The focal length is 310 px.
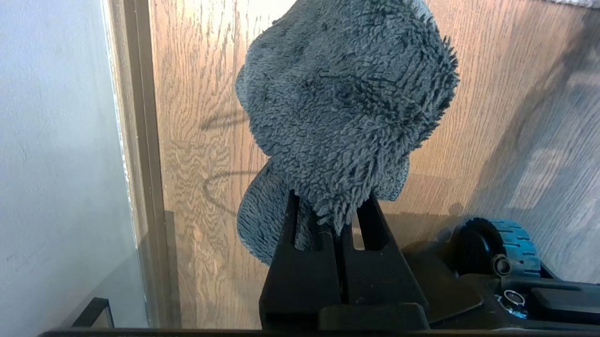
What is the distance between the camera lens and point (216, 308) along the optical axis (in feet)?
2.320

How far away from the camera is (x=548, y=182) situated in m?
0.535

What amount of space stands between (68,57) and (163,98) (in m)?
0.168

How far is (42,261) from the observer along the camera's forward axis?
317 millimetres

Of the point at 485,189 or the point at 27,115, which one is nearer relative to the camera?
the point at 27,115

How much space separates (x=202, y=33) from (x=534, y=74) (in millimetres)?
494

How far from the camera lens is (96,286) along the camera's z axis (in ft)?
1.376

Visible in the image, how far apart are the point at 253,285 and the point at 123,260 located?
0.280 meters

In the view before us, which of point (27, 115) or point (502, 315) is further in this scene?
point (502, 315)

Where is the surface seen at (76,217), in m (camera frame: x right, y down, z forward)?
(-0.268, 0.054, 0.360)

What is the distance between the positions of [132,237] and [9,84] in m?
0.307

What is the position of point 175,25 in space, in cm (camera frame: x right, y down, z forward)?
(-17.8, -21.0, 42.8)

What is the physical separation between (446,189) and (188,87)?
472mm

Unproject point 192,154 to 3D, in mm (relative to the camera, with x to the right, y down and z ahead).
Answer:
(-187, -32, 524)

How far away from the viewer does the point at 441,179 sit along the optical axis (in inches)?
21.20

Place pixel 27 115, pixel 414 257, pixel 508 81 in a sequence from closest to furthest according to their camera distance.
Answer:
pixel 27 115 → pixel 508 81 → pixel 414 257

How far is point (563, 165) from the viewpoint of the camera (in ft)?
1.700

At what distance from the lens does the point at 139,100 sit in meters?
0.431

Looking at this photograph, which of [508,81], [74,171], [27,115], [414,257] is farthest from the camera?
[414,257]

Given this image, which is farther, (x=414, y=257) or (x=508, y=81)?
(x=414, y=257)

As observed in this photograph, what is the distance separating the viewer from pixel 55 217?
32.6cm

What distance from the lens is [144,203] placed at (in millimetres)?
496

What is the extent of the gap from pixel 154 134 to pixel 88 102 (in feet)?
0.477
